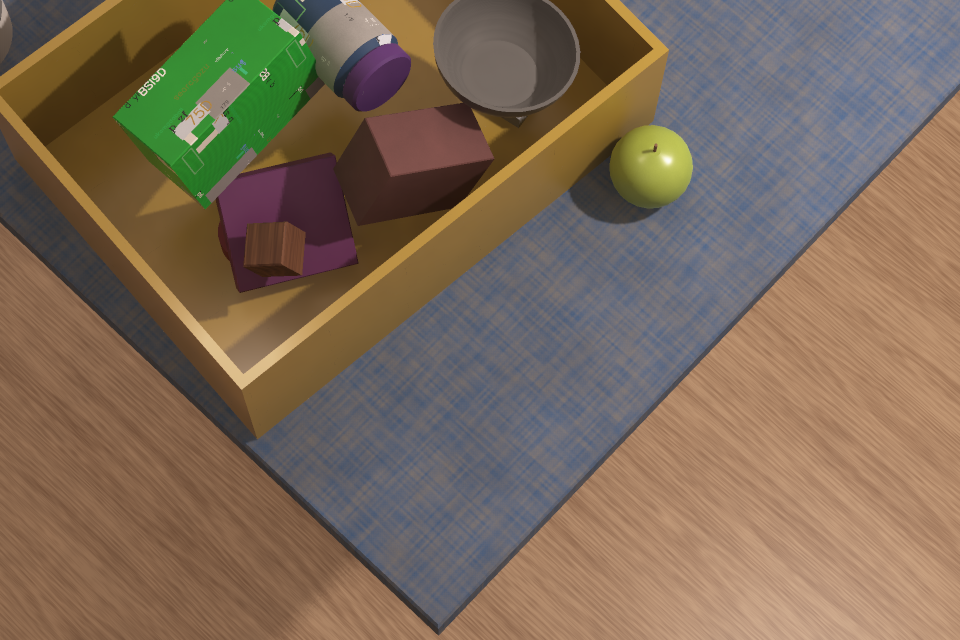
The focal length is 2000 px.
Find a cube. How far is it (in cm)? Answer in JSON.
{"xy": [274, 249], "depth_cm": 144.0}
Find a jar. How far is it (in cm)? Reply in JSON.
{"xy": [349, 49], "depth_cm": 143.1}
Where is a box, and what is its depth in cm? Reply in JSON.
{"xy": [412, 163], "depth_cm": 142.6}
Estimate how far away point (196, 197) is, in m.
1.44
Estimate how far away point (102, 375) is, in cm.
247.2
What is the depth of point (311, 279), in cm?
152.2
